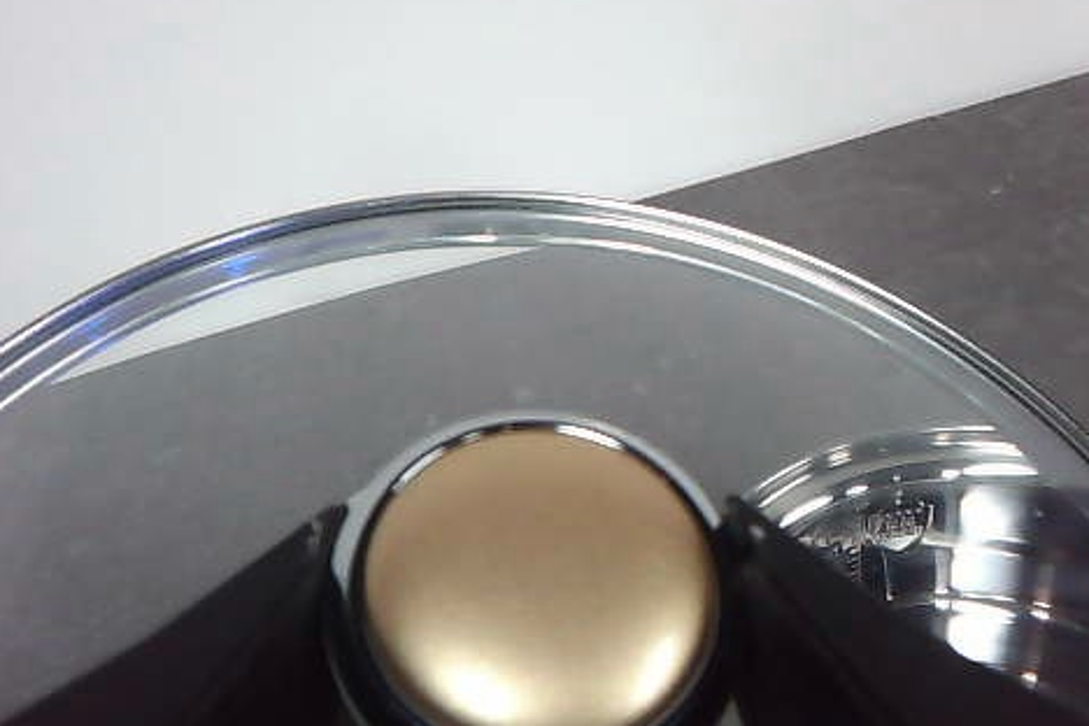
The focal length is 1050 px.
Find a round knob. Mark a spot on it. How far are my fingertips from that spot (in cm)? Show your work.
Where the fingertips would meet: pixel (533, 535), depth ≈ 13.3 cm
Round knob: pixel (541, 587), depth ≈ 10.3 cm
Ahead = object depth − fingertip depth = 10.3 − 13.3 = -3.0 cm
Right of the fingertips ≈ 0.1 cm
Down from the fingertips ≈ -0.1 cm
Straight-line distance = √(ahead² + right² + down²) = √((-3.0)² + 0.1² + (-0.1)²) = 3.0 cm
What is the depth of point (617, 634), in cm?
10.0
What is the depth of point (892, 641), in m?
0.093
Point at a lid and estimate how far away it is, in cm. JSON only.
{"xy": [534, 389], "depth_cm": 73.6}
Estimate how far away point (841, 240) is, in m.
0.807
